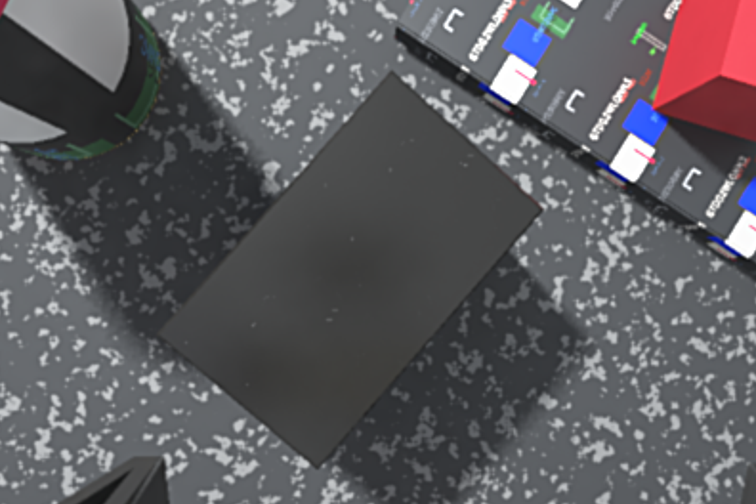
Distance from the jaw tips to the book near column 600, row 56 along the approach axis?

Approximately 15.7 cm

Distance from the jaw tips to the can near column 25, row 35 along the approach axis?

Approximately 7.0 cm

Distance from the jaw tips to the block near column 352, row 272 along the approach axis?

Approximately 7.4 cm

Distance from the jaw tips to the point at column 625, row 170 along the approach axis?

Approximately 14.6 cm

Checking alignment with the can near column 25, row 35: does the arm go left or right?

Left

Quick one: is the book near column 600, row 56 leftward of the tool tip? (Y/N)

N

